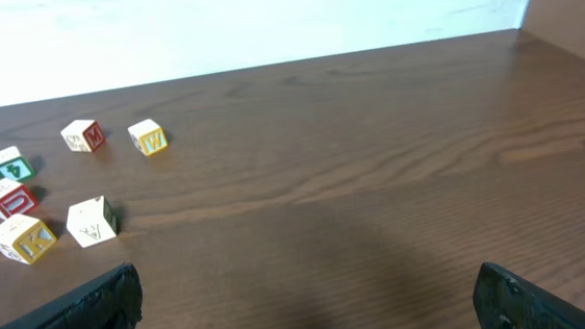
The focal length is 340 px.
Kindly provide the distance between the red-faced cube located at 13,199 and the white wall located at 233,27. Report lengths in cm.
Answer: roughly 38.0 cm
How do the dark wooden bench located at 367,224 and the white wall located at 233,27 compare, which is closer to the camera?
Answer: Should be the dark wooden bench.
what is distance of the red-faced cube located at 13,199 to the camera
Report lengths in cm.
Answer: Close to 34.5 cm.
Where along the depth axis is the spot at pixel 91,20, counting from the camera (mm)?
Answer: Looks like 511 mm.
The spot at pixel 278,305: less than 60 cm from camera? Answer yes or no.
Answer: yes
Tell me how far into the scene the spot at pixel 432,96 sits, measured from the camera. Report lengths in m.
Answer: It's about 0.465 m away.
